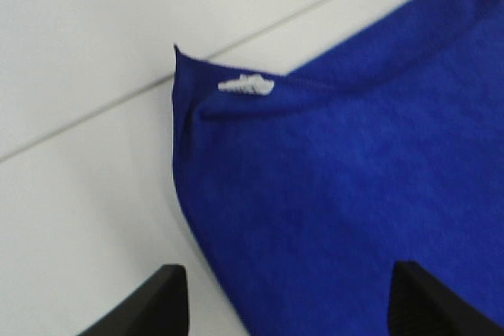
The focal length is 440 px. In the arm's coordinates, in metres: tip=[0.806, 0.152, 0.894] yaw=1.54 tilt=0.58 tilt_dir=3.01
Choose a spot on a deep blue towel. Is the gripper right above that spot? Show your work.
Deep blue towel: pixel (419, 143)
Where the gripper would land: (263, 284)
Error right in the image ≈ 0.107 m
Error up in the image ≈ 0.098 m
Image right, in the arm's axes = (cos(yaw), sin(yaw)) = (cos(1.54), sin(1.54)) = (0.031, 1.000)
Image up, in the arm's axes = (-sin(yaw), cos(yaw)) = (-1.000, 0.031)
Move = error right · image right + error up · image up = 0.107 · (0.031, 1.000) + 0.098 · (-1.000, 0.031) = (-0.095, 0.110) m
Goal = tip + move = (0.806, 0.152) + (-0.095, 0.110) = (0.711, 0.262) m
Length of the move = √((-0.095)² + 0.110²) = 0.145 m
Lined up (within 0.02 m)? 0.145 ≥ 0.02, so no
